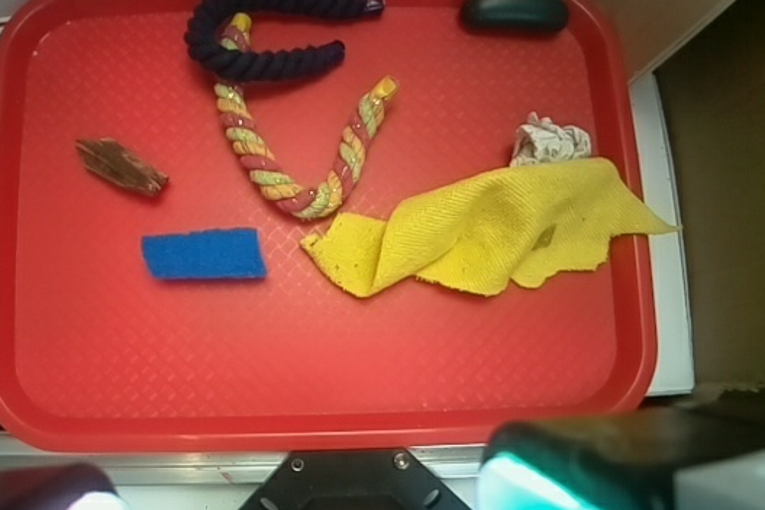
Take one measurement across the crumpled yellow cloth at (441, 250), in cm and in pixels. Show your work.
True span ≈ 19.4 cm
Endpoints: (333, 282), (632, 194)
Span in the image = √((632 − 333)² + (282 − 194)²) = 312 px
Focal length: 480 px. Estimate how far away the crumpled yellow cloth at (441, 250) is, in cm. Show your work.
Depth = focal length × true span / span in the image = 480 × 19.4 / 312 = 29.8 cm
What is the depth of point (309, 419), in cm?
28.1
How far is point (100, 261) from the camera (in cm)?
29.1
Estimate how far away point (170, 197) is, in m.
0.294
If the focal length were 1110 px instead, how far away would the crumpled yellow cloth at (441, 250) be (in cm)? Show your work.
Depth = focal length × true span / span in the image = 1110 × 19.4 / 312 = 69.0 cm
